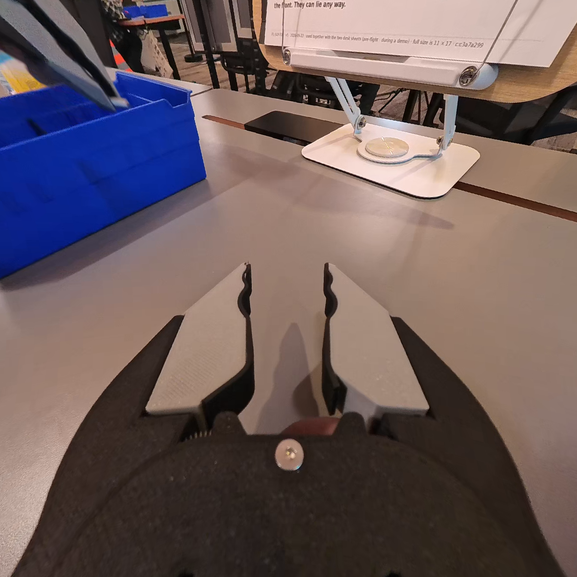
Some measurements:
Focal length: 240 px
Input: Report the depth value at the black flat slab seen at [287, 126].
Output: 46.8 cm
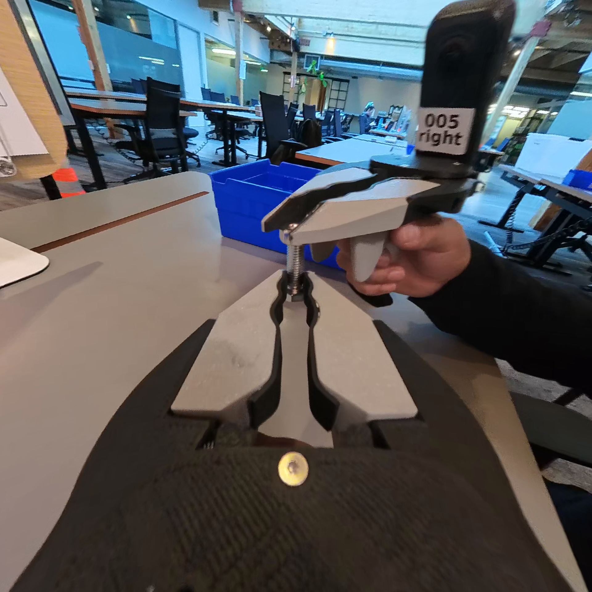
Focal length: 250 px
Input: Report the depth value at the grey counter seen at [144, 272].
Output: 32.9 cm
